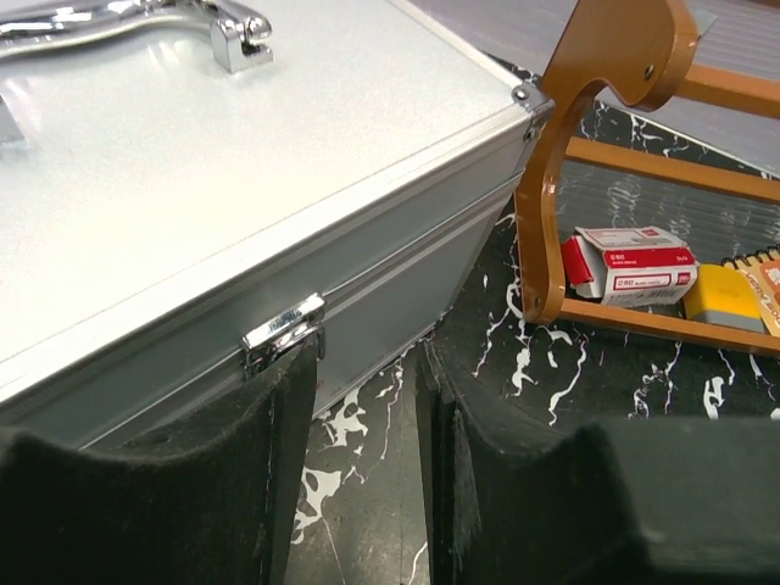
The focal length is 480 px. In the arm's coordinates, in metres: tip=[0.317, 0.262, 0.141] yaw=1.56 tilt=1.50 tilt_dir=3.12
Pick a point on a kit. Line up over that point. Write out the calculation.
Kit: at (237, 182)
Going straight down, the gripper lands at: (339, 466)
Error right in the picture ≈ -0.039 m
Error up in the picture ≈ 0.029 m
Picture right, in the arm's axes = (cos(yaw), sin(yaw)) = (cos(1.56), sin(1.56)) = (0.011, 1.000)
Picture up, in the arm's axes = (-sin(yaw), cos(yaw)) = (-1.000, 0.011)
Move = error right × picture right + error up × picture up = -0.039 × (0.011, 1.000) + 0.029 × (-1.000, 0.011) = (-0.029, -0.039) m
Target = tip + move = (0.317, 0.262) + (-0.029, -0.039) = (0.288, 0.223) m
Distance to move = √((-0.029)² + (-0.039)²) = 0.049 m
Lined up before the move (within 0.02 m)? 0.049 ≥ 0.02, so no
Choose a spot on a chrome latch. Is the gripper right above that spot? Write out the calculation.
Chrome latch: at (280, 334)
Going straight down, the gripper lands at: (339, 466)
Error right in the picture ≈ -0.026 m
Error up in the picture ≈ 0.004 m
Picture right, in the arm's axes = (cos(yaw), sin(yaw)) = (cos(1.56), sin(1.56)) = (0.011, 1.000)
Picture up, in the arm's axes = (-sin(yaw), cos(yaw)) = (-1.000, 0.011)
Move = error right × picture right + error up × picture up = -0.026 × (0.011, 1.000) + 0.004 × (-1.000, 0.011) = (-0.004, -0.026) m
Target = tip + move = (0.317, 0.262) + (-0.004, -0.026) = (0.313, 0.236) m
Distance to move = √((-0.004)² + (-0.026)²) = 0.026 m
Lined up (within 0.02 m)? 0.026 ≥ 0.02, so no
